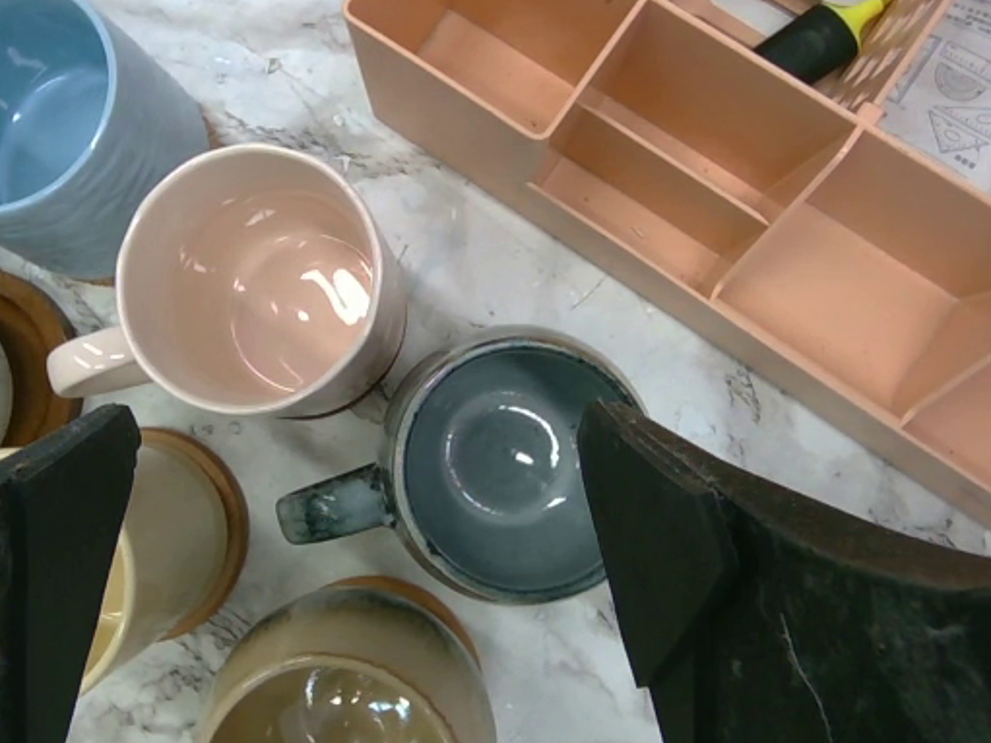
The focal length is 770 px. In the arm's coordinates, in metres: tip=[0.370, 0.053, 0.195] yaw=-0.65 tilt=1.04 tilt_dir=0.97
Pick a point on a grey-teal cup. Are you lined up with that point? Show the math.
Grey-teal cup: at (476, 476)
Going straight down, the gripper lands at: (389, 427)
Offset right in the image ≈ 0.026 m
Offset up in the image ≈ -0.015 m
Image right, in the arm's axes = (cos(yaw), sin(yaw)) = (cos(-0.65), sin(-0.65)) = (0.796, -0.605)
Image up, in the arm's axes = (-sin(yaw), cos(yaw)) = (0.605, 0.796)
Move = offset right × image right + offset up × image up = 0.026 × (0.796, -0.605) + (-0.015) × (0.605, 0.796) = (0.012, -0.028) m
Goal = tip + move = (0.370, 0.053) + (0.012, -0.028) = (0.382, 0.025) m
Distance to move = √(0.012² + (-0.028)²) = 0.030 m
Lined up (within 0.02 m)? 0.030 ≥ 0.02, so no
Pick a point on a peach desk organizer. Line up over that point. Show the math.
Peach desk organizer: at (743, 260)
Going straight down, the gripper lands at: (389, 427)
Offset right in the image ≈ 0.125 m
Offset up in the image ≈ 0.059 m
Image right, in the arm's axes = (cos(yaw), sin(yaw)) = (cos(-0.65), sin(-0.65)) = (0.796, -0.605)
Image up, in the arm's axes = (-sin(yaw), cos(yaw)) = (0.605, 0.796)
Move = offset right × image right + offset up × image up = 0.125 × (0.796, -0.605) + 0.059 × (0.605, 0.796) = (0.135, -0.029) m
Goal = tip + move = (0.370, 0.053) + (0.135, -0.029) = (0.505, 0.024) m
Distance to move = √(0.135² + (-0.029)²) = 0.138 m
Lined up before the move (within 0.02 m)? 0.138 ≥ 0.02, so no
